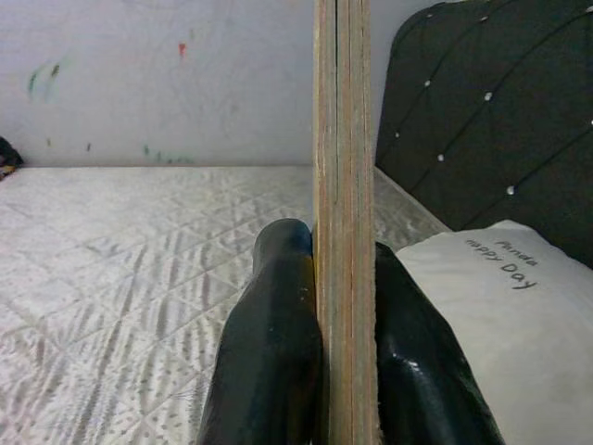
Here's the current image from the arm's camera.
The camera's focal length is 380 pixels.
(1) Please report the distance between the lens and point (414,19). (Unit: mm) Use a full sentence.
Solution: Looking through the camera, point (414,19) is about 1206 mm away.
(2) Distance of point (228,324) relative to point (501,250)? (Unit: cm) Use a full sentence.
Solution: The Euclidean distance from point (501,250) to point (228,324) measures 64.3 cm.
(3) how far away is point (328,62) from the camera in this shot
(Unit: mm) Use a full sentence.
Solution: The distance from the camera to point (328,62) is 79 mm.
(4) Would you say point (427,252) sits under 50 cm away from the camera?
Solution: Nope
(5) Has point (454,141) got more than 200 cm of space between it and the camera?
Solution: Nope
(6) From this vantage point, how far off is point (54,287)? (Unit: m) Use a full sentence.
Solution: Point (54,287) is at a depth of 0.709 m.
